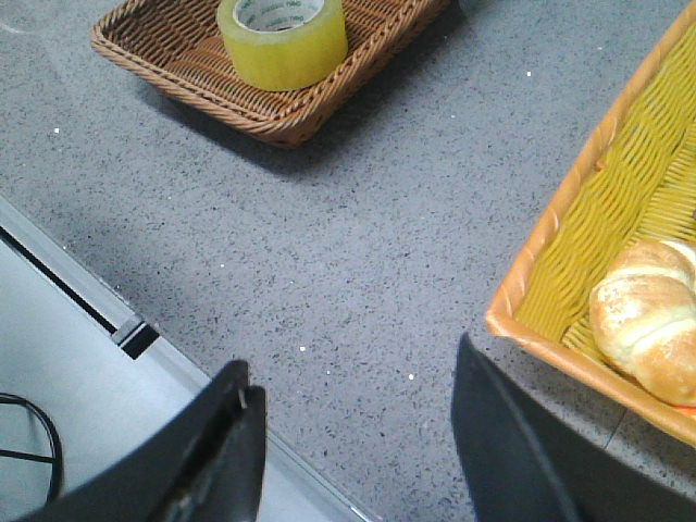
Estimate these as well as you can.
am i right that the surface at [78, 442] is further from camera than the surface at [537, 301]
Format: JSON
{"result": true}
Check if the surface at [613, 484] is closer to camera than the surface at [313, 280]. Format: JSON
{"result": true}
Of the two, the surface at [50, 452] and the surface at [81, 170], which is closest to the camera? Format: JSON
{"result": "surface at [81, 170]"}
What is the depth value of the surface at [58, 470] in inches? A rough figure will do. Format: JSON
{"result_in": 46}
What's the 3D distance the surface at [78, 442] to the surface at [58, 470] in inches? A rough figure will do. Format: JSON
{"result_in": 3}
